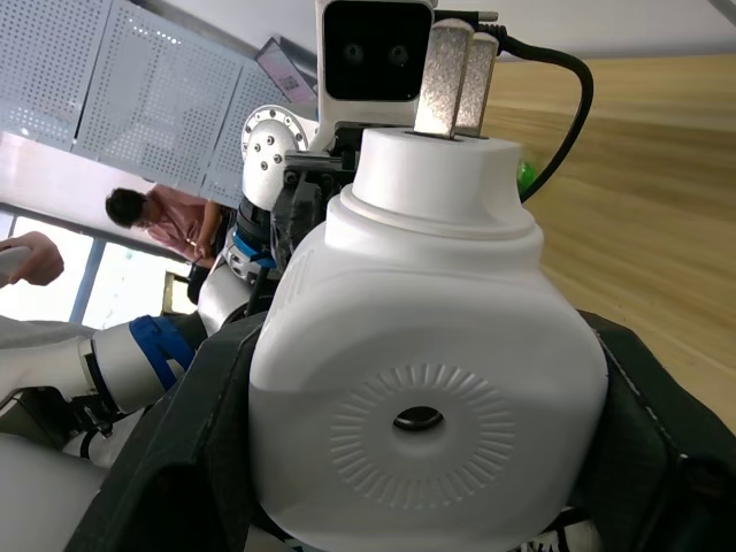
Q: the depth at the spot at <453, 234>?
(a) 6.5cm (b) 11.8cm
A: a
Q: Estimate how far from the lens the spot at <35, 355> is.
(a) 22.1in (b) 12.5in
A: b
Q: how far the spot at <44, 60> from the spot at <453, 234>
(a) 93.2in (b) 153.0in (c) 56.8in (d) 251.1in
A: c
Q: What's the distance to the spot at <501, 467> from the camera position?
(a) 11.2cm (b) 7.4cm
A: b
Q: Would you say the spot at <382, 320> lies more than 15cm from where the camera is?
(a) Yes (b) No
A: b
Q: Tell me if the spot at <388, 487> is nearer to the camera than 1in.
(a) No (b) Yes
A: a
